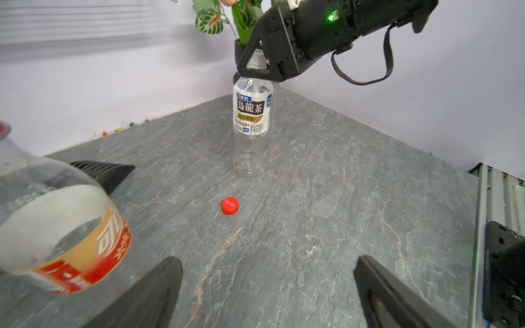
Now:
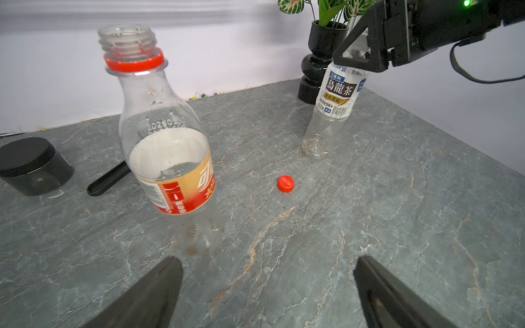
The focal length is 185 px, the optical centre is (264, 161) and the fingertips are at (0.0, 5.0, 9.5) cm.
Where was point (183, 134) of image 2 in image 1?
[61, 199]
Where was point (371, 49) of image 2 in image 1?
[269, 61]
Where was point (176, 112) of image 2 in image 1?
[41, 179]
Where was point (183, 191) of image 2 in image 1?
[76, 265]
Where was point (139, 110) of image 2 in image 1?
out of view
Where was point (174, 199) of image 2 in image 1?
[66, 278]
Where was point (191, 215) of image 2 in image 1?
[103, 283]
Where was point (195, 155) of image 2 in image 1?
[86, 217]
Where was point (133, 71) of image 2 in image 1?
out of view
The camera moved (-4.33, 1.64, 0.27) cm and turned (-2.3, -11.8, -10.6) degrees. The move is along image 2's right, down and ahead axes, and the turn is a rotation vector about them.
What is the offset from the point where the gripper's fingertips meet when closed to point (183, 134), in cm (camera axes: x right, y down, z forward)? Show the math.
Same point in image 1: (61, 199)
Lens distortion: small
With the camera's turn undone = (61, 199) rotated by (2.3, 11.8, 10.6) degrees = (129, 157)
Shift in x = 129 - 183 = -54 px
Pixels from centre = 129 - 264 = -135 px
Depth = (focal length × move right - pixels from centre × move ahead) / shift = (185 × (-4.33) - (-135) × 0.27) / (-54) = (-801.05 - (-36.45)) / (-54) = -764.6 / (-54) = 14.2 cm
Right of the camera ≈ -6.3 cm
Down from the camera ≈ -1.9 cm
Offset = (right, down, depth) - fingertips = (-6.3, -1.9, 14.2) - (0.0, 5.0, 9.5) = (-6.3, -6.9, 4.7) cm
Between the fingers? no
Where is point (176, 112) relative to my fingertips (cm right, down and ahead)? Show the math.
Same point in image 1: (41, 179)
Lens distortion: small
With the camera's turn undone = (41, 179) rotated by (2.3, 11.8, 10.6) degrees = (117, 138)
Shift in x = 117 - 176 = -59 px
Pixels from centre = 117 - 264 = -147 px
Depth = (focal length × move right - pixels from centre × move ahead) / shift = (185 × (-4.33) - (-147) × 0.27) / (-59) = (-801.05 - (-39.69)) / (-59) = -761.36 / (-59) = 12.9 cm
Right of the camera ≈ -6.2 cm
Down from the camera ≈ -3.2 cm
Offset = (right, down, depth) - fingertips = (-6.2, -3.2, 12.9) - (0.0, 5.0, 9.5) = (-6.2, -8.2, 3.4) cm
Between the fingers? no
